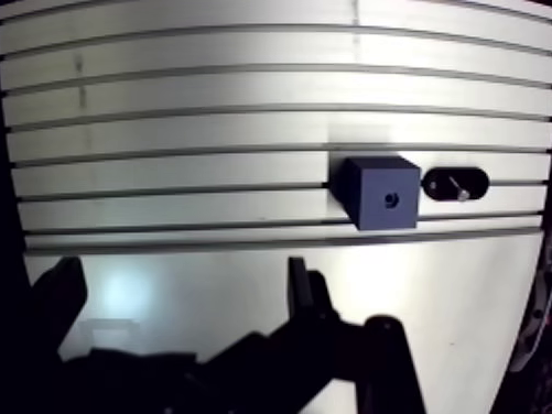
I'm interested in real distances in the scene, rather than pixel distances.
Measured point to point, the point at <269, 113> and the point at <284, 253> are 18 cm apart.
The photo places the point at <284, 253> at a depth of 55 cm.
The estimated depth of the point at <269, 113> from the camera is 51 cm.
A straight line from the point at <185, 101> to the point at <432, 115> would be 32 cm long.
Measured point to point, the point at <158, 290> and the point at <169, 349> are 10 cm apart.
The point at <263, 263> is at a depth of 56 cm.
